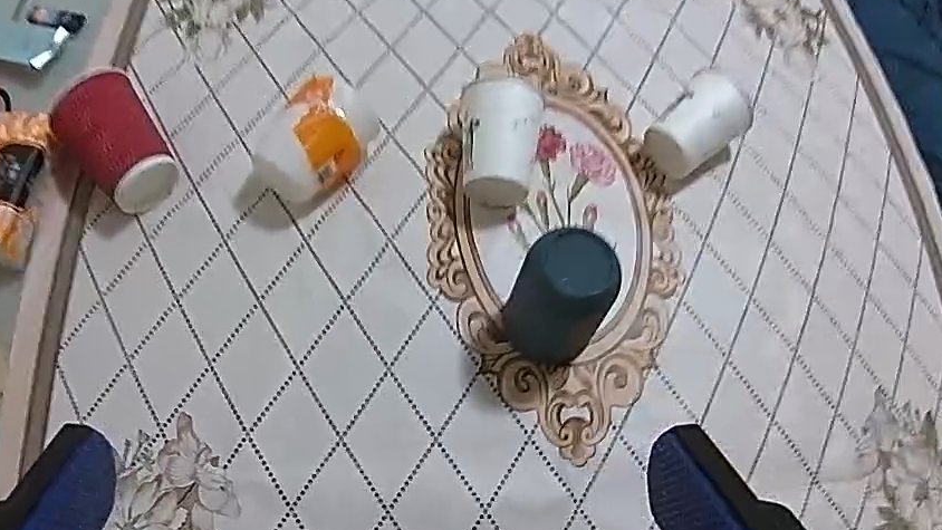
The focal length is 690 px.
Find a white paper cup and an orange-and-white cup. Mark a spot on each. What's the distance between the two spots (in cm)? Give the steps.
White paper cup: pixel (502, 143), depth ~ 52.2 cm
Orange-and-white cup: pixel (313, 151), depth ~ 51.9 cm
Offset across the image ~ 14.6 cm
Depth offset = 52.2 - 51.9 = 0.3 cm
Total distance = sqrt(offset across the image**2 + depth offset**2) = sqrt(14.6**2 + 0.3**2) = 14.6 cm
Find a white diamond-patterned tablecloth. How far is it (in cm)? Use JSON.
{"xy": [329, 368], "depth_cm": 49.7}
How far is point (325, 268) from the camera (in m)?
0.537
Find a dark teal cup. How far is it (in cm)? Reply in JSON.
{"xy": [564, 296], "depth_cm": 41.2}
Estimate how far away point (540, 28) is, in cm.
65.8
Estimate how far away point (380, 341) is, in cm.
50.6
